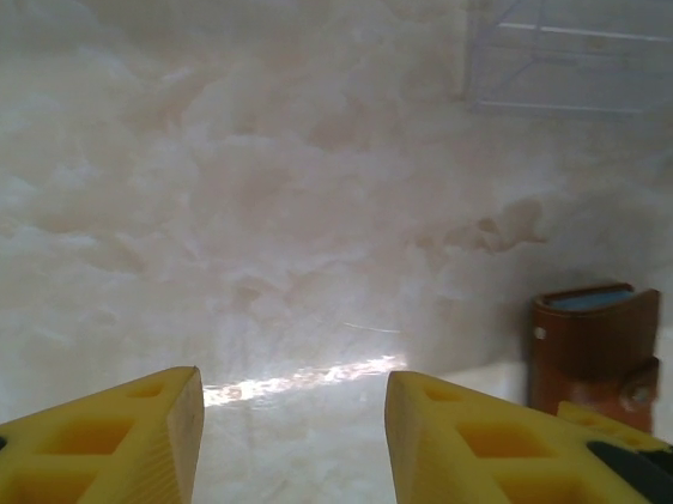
1. Lateral offset, tool tip to the brown cover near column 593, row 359?
right 15.7cm
2. The brown cover — how far ahead of the fingertips along the approach axis?
12.0cm
